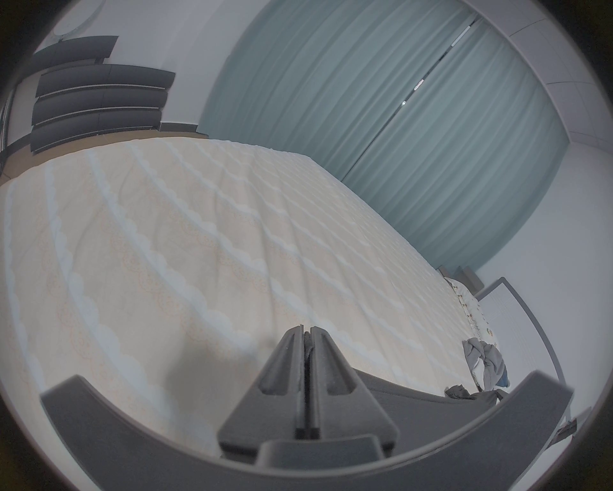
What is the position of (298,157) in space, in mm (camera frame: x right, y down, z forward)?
(-41, -482, 844)

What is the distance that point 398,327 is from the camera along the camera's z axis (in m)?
0.269

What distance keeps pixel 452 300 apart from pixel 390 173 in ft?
3.378

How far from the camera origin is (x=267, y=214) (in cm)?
27.9

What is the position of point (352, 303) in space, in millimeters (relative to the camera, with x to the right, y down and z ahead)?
(73, 90, 245)

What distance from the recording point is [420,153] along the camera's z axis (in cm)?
104.3

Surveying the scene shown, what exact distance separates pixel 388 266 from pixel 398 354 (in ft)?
0.914

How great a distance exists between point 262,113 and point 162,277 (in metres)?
1.706

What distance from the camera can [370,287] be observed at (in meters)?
0.310

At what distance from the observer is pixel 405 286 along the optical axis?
0.432m

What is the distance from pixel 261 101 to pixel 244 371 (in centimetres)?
183.3

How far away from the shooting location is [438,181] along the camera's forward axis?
1.086m

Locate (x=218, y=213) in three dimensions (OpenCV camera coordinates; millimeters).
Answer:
(-124, -46, 217)

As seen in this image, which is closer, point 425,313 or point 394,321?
point 394,321

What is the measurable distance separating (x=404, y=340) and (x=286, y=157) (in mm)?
775

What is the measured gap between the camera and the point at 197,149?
0.990 ft

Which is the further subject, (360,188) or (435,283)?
(360,188)

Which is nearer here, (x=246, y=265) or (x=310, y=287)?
(x=246, y=265)

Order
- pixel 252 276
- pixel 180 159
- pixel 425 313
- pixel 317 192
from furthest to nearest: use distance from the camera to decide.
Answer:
pixel 317 192 > pixel 425 313 > pixel 180 159 > pixel 252 276

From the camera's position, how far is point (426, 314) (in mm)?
393

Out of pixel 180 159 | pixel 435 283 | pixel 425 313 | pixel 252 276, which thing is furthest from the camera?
pixel 435 283

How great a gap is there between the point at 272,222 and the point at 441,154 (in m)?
1.501

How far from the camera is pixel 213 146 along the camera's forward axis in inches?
14.06
